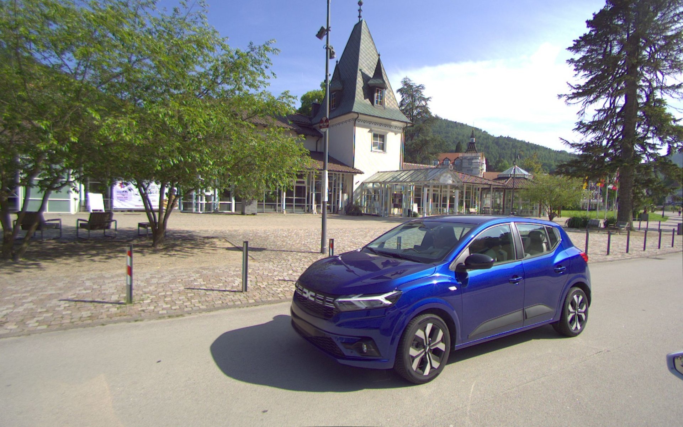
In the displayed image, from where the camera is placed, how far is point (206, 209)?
75.6 ft

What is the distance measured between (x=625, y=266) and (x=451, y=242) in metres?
8.18

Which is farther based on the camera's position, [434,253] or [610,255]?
[610,255]

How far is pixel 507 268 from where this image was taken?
12.6ft

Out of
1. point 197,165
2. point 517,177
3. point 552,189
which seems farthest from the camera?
point 517,177

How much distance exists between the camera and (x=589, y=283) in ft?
15.6

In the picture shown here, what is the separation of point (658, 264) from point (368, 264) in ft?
38.2

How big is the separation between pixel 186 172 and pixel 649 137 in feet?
100

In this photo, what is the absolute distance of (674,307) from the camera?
19.2ft

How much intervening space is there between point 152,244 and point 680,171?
3112cm

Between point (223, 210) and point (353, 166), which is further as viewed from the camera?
point (353, 166)

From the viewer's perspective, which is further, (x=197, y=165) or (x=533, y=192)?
(x=533, y=192)

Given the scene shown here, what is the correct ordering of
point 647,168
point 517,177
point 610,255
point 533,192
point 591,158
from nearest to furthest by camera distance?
point 610,255, point 647,168, point 591,158, point 533,192, point 517,177

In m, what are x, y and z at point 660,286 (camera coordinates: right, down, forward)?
(6.89, 1.46, 7.62)

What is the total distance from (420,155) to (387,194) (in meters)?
26.3

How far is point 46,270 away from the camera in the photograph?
22.0 ft

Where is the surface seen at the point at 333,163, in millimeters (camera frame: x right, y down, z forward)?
(-822, -4076, 28134)

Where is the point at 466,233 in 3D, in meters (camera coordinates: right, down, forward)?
(1.75, 0.23, 4.98)

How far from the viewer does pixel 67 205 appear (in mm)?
17742

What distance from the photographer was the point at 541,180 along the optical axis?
33.8 meters

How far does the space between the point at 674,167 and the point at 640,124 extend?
221 inches

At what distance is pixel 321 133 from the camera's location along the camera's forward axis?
9.94 metres

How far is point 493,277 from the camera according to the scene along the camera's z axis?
3.68 metres
